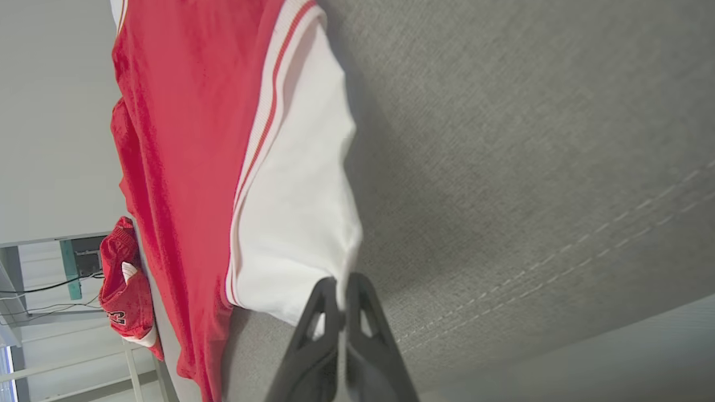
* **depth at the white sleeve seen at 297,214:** 15.3 centimeters
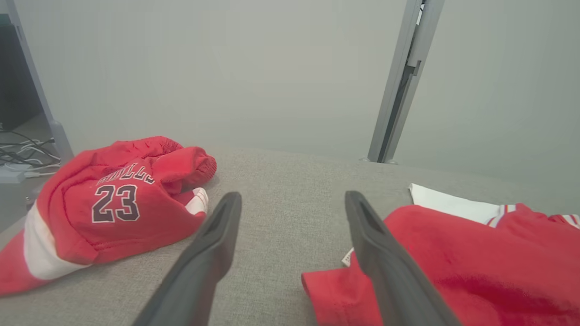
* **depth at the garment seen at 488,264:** 16.8 centimeters
